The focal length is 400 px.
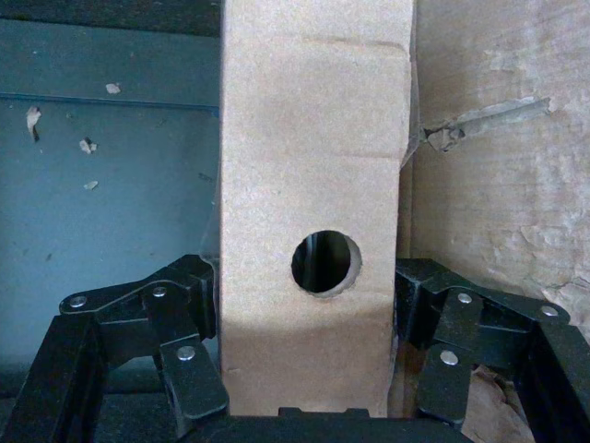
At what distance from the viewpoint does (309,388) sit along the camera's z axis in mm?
118

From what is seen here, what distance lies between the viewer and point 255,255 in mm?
113

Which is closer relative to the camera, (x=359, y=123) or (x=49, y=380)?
(x=49, y=380)

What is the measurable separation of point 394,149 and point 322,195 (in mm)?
26

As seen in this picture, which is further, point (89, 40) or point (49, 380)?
point (89, 40)

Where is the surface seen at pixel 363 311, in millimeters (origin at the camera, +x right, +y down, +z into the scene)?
(20, 27, 120)

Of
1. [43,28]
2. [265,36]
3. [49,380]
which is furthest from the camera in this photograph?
[43,28]

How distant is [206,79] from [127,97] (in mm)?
46

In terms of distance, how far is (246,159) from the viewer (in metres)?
0.11

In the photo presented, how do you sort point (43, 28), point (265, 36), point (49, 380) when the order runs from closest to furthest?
point (49, 380)
point (265, 36)
point (43, 28)

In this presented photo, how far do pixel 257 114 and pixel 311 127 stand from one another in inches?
0.61

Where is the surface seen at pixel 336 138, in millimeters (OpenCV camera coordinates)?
(12, -24, 116)

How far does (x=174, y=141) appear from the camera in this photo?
0.24 metres

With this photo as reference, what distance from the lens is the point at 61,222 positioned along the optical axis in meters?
0.24

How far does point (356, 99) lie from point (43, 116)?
202 millimetres

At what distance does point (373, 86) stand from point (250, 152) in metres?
0.04

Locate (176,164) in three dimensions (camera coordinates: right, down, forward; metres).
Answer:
(-0.073, -0.035, 0.246)

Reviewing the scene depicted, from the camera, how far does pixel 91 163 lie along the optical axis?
0.24m

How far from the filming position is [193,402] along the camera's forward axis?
0.243 feet

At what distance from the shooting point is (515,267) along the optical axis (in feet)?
0.41

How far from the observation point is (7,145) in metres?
0.23

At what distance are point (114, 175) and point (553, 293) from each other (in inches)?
8.91

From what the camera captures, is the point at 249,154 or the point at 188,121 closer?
the point at 249,154
